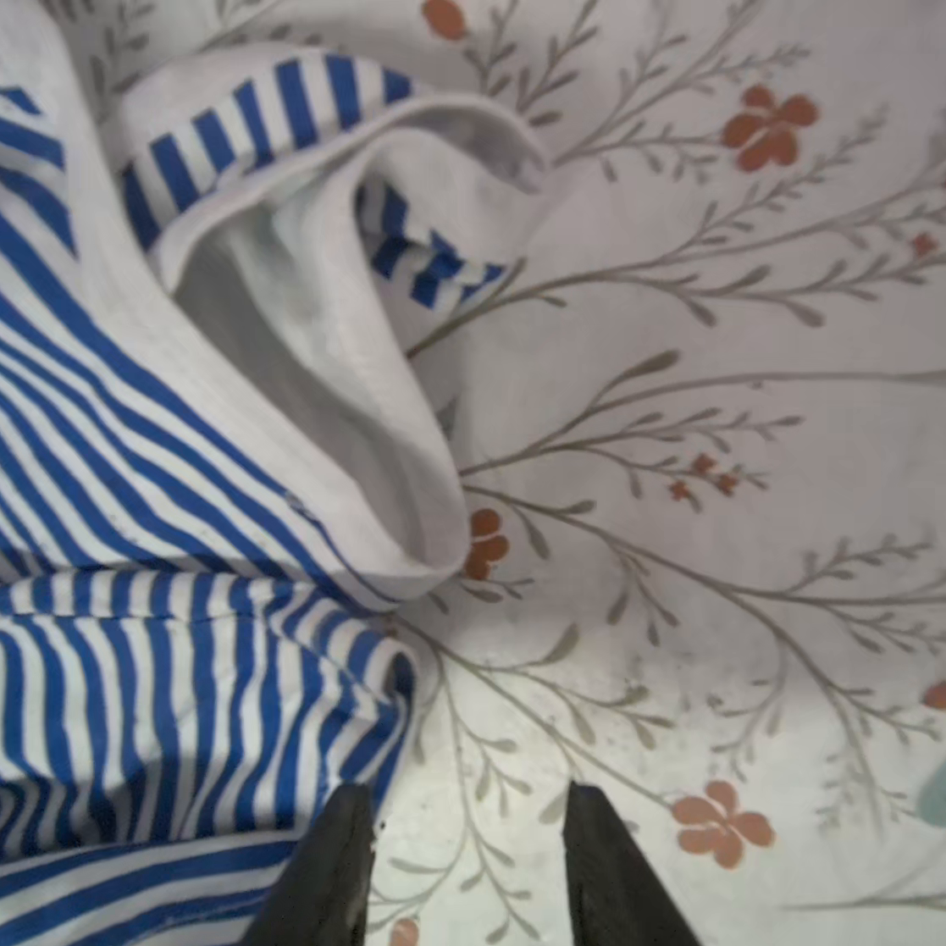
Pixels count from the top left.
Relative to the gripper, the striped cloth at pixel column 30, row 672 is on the left.
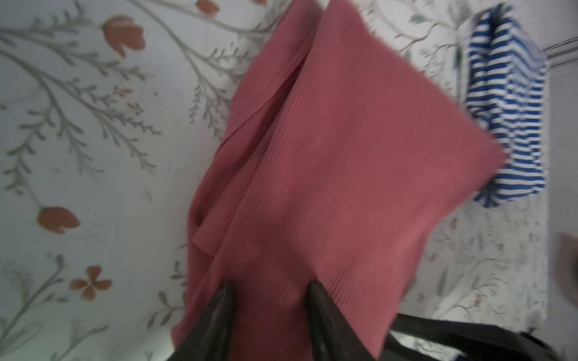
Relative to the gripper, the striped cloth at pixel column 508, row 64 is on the right.
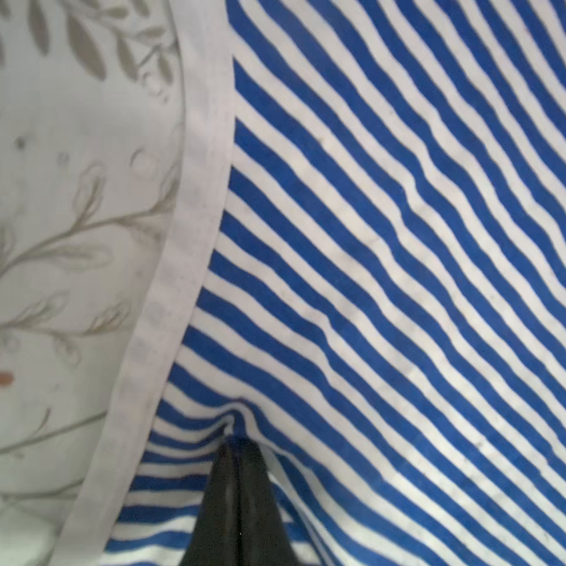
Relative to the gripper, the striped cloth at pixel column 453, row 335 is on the right.
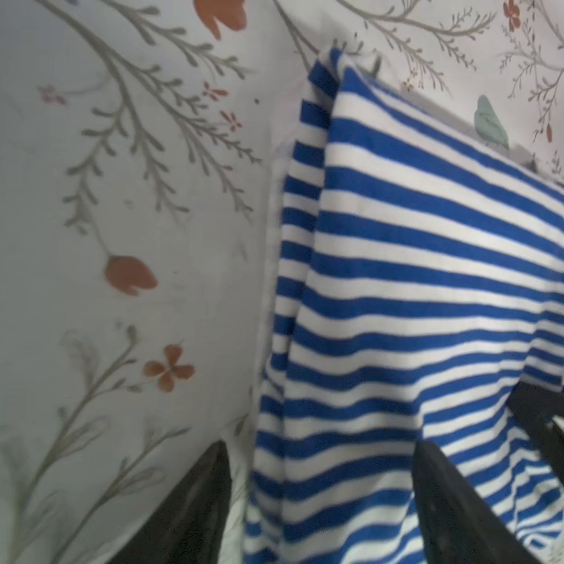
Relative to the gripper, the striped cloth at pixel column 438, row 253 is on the right.
